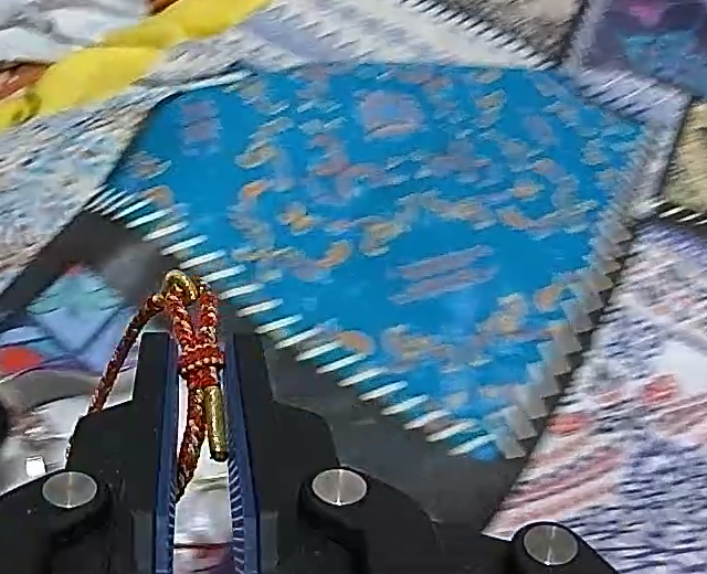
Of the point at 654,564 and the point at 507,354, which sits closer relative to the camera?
the point at 654,564

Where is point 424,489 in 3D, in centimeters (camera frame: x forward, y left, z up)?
(23.5, -2.8, -7.2)

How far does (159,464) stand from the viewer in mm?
84

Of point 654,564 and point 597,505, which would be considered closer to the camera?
point 654,564

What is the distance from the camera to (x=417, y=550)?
0.078 metres

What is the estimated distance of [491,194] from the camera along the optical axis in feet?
1.007

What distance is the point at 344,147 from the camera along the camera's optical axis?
12.40 inches

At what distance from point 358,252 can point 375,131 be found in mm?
65

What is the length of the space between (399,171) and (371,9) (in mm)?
256

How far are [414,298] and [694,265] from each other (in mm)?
132

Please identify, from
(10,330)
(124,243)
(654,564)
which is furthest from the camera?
(124,243)

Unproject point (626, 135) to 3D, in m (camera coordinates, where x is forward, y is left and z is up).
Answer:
(0.381, -0.168, 0.083)

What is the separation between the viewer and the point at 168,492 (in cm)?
8.1

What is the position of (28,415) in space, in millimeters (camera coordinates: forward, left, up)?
(211, 108, -47)

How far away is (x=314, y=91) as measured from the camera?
0.326m

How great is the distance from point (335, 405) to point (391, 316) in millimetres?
45

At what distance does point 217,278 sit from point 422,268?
3.33 inches

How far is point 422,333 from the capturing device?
27.2 centimetres

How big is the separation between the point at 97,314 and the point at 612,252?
219mm

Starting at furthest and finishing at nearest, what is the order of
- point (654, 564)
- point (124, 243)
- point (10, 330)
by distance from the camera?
1. point (124, 243)
2. point (10, 330)
3. point (654, 564)

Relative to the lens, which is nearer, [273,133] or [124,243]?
[124,243]

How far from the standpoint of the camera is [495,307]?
27.5cm

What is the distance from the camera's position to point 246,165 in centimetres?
29.7
